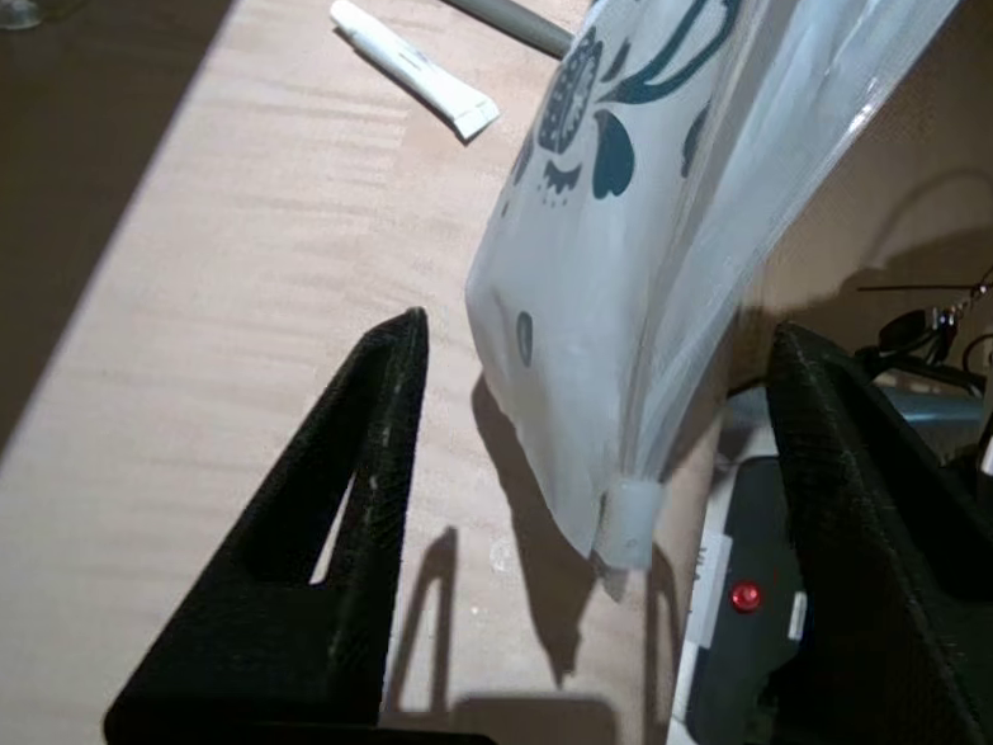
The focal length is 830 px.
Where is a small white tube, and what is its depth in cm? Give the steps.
Position in the image: (448, 94)
Edges: (337, 0), (485, 126)
Size in the image = sqrt((485 - 337)**2 + (126 - 0)**2) = 194 px
Real size ~ 7.3 cm
Depth = focal length * real size / size in the image = 830 * 7.3 / 194 = 31.2 cm
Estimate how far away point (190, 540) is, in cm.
23.7
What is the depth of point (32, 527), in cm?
23.6
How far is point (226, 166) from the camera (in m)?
0.28
